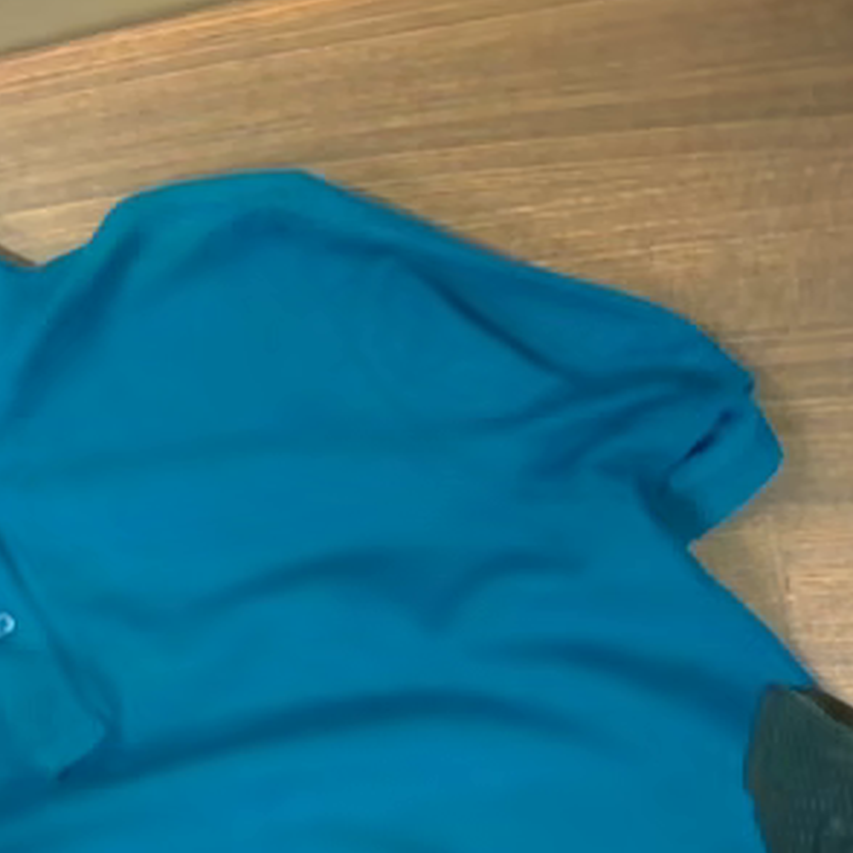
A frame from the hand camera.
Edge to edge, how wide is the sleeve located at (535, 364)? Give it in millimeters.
81 mm

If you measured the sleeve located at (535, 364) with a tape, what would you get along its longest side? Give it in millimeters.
173 mm

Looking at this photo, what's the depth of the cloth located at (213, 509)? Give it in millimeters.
401 mm

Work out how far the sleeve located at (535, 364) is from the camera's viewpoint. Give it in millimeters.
375 mm

